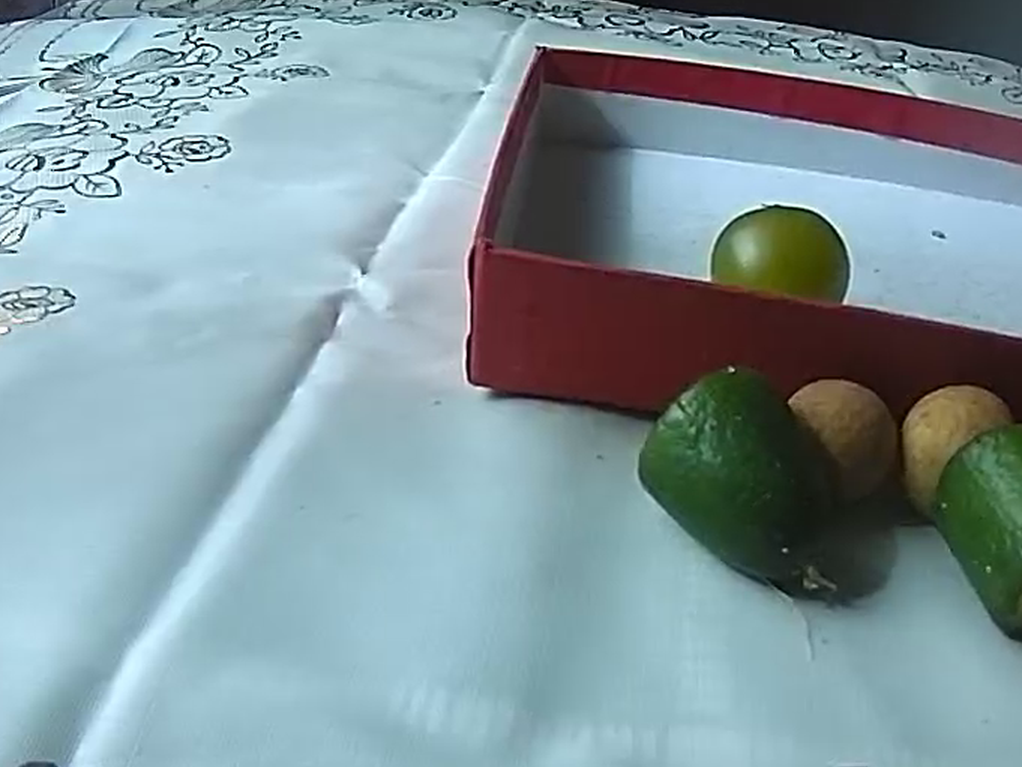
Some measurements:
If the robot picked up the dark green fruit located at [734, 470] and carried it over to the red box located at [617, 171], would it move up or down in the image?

up

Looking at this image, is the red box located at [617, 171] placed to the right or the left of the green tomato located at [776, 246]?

left

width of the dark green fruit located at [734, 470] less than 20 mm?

no

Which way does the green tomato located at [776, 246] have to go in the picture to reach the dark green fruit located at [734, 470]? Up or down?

down

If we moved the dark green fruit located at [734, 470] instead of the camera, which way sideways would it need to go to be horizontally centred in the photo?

left

